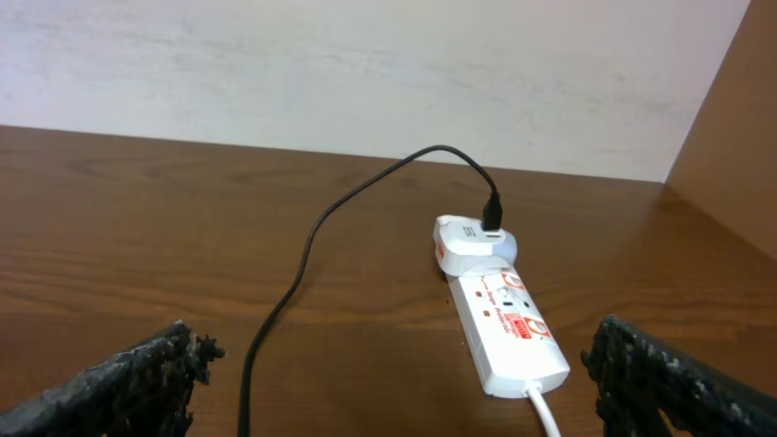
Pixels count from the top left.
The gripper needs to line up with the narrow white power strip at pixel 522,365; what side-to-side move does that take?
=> right: 96 mm
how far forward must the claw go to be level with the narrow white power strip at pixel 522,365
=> roughly 137 mm
